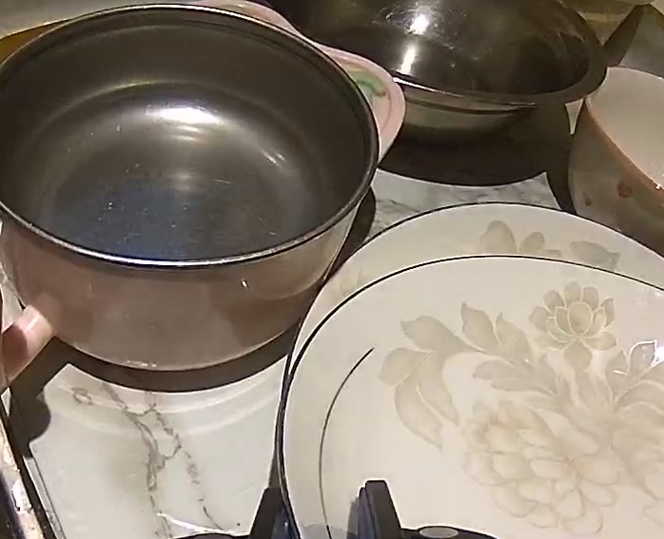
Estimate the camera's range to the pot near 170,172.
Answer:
About 0.251 metres
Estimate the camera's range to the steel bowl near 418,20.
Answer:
About 0.408 metres
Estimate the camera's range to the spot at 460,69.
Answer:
About 0.402 metres
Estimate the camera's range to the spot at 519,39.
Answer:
About 0.386 metres
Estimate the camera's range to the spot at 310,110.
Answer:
About 0.250 metres
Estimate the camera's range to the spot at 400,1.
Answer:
About 0.404 metres
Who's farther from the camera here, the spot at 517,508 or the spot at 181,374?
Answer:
The spot at 181,374
